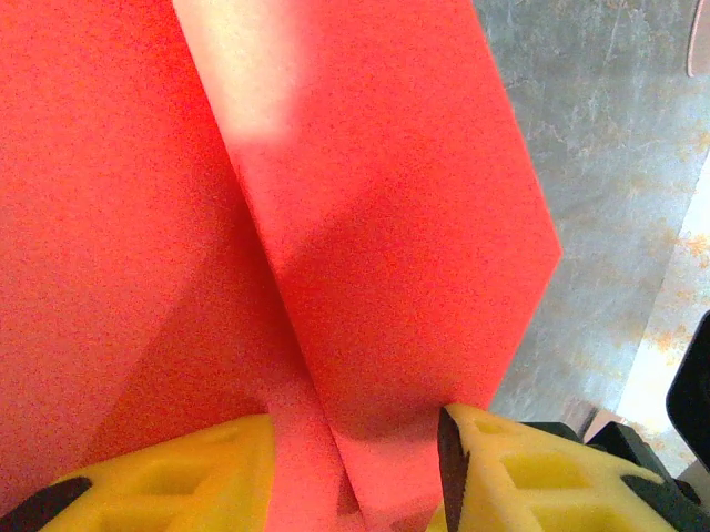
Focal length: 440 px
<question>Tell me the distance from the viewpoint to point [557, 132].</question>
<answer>17.0 cm</answer>
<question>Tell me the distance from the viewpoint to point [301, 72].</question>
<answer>6.9 cm</answer>
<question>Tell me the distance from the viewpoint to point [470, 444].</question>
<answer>7.2 cm</answer>
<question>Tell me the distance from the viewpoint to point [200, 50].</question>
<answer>6.2 cm</answer>
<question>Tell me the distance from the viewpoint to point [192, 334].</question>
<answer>7.5 cm</answer>
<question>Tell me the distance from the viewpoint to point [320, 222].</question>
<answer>7.8 cm</answer>
